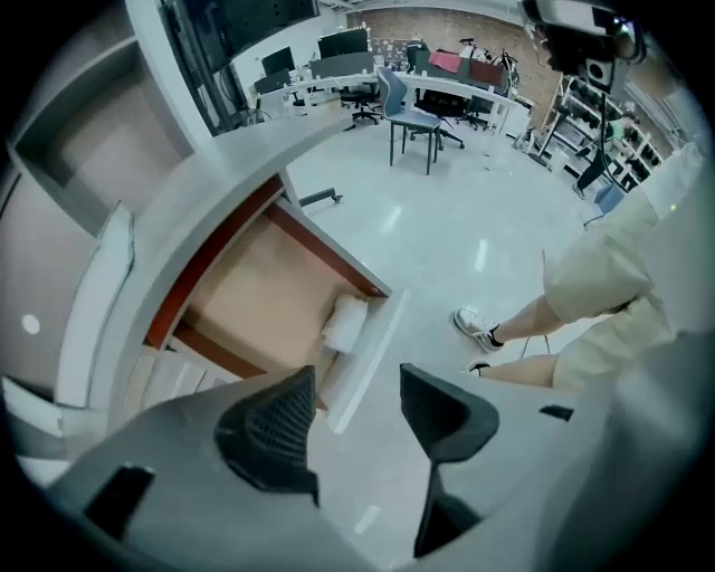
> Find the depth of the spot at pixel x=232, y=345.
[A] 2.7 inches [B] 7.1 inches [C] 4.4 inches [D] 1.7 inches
B
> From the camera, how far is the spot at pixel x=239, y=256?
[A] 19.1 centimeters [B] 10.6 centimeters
A
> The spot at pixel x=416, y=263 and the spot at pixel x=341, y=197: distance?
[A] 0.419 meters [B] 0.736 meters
B
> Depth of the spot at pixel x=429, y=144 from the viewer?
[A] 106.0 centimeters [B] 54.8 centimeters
A
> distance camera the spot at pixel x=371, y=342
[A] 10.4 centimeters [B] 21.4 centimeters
B
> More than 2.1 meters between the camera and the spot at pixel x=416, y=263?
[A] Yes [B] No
B
